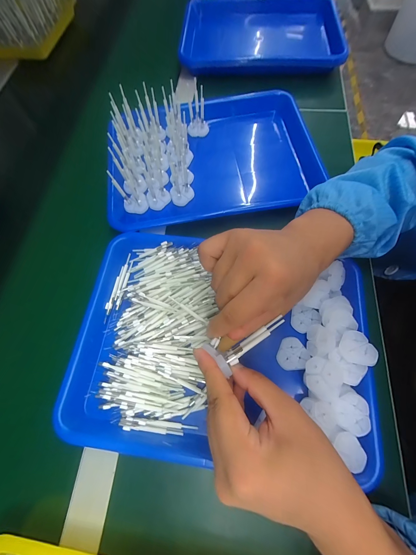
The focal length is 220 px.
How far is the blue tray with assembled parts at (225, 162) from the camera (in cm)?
36.6
